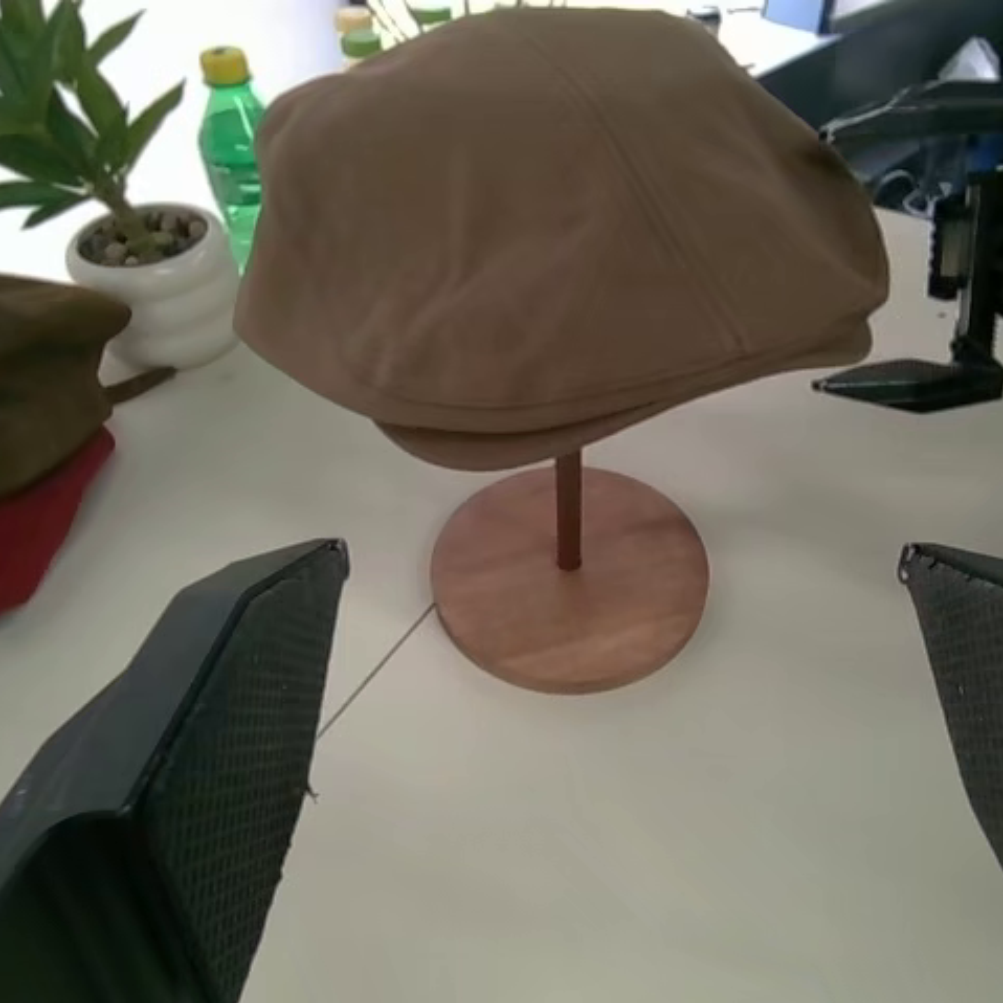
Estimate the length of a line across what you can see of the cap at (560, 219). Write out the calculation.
Physical span: about 19.4 cm
Opposite edges: (237, 323), (818, 138)
Span in the image = sqrt((818 - 237)^2 + (323 - 138)^2) = 610 px
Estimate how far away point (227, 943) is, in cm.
6.9
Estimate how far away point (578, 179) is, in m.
0.231
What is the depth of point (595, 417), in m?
0.227
